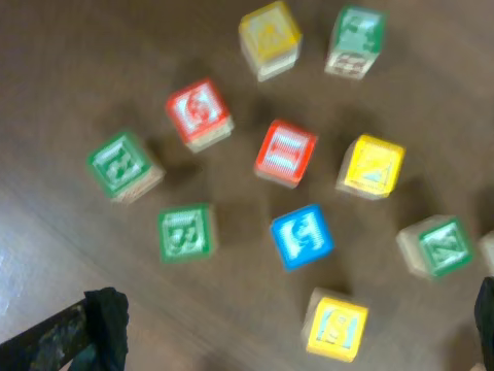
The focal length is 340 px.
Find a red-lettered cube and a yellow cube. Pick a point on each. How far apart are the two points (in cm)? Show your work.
Red-lettered cube: pixel (199, 112), depth ≈ 20.9 cm
Yellow cube: pixel (269, 32), depth ≈ 21.7 cm
Offset across the image ≈ 6.9 cm
Depth offset = 21.7 − 20.9 = 0.8 cm
Distance = √(offset across the image² + depth offset²) = √(6.9² + 0.8²) = 6.9 cm
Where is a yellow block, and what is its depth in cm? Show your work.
Location: (340, 315)
Edges: (313, 323), (362, 335)
Size in pixels = √((362 − 313)² + (335 − 323)²) = 50 px
True size ≈ 3.1 cm
Depth = focal length × true size ÷ size in pixels = 340 × 3.1 ÷ 50 = 21.1 cm
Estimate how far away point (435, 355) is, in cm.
23.4
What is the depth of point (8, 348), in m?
0.063
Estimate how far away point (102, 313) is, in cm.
8.2
